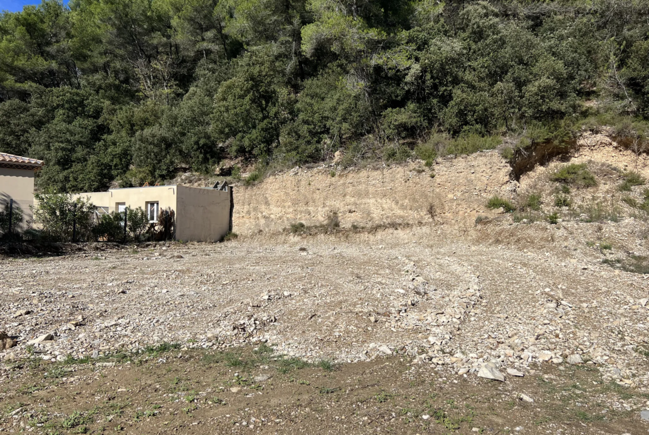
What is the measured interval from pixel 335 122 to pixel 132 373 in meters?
15.8

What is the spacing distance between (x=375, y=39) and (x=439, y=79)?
11.7 ft

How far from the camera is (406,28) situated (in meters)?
20.2

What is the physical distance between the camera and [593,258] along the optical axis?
992 centimetres

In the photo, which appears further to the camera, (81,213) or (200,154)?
(200,154)

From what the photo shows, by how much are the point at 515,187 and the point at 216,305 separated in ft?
41.1

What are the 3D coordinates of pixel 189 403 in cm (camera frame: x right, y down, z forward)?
(-130, 181, 347)

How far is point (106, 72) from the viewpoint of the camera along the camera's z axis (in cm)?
3209

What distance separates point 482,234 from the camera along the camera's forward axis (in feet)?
44.3

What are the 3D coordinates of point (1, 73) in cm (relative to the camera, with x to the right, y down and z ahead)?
(-2625, -1167, 2912)

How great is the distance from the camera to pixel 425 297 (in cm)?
721

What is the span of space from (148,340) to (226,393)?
1966 millimetres

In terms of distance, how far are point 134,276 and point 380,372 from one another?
279 inches

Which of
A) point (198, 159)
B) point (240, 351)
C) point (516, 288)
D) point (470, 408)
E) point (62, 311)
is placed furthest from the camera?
point (198, 159)

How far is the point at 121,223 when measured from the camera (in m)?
16.2

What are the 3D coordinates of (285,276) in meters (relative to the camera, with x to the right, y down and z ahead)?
(-0.97, 1.48, 8.93)

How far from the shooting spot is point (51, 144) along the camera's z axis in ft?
82.3

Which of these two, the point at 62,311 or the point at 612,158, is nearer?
the point at 62,311

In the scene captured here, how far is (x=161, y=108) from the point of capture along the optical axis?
82.2 feet

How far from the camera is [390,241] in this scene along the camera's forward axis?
15016 millimetres

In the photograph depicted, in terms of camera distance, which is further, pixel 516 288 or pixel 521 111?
pixel 521 111

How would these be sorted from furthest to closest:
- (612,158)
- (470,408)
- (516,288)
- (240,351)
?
(612,158), (516,288), (240,351), (470,408)

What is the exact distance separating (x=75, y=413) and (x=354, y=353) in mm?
3095
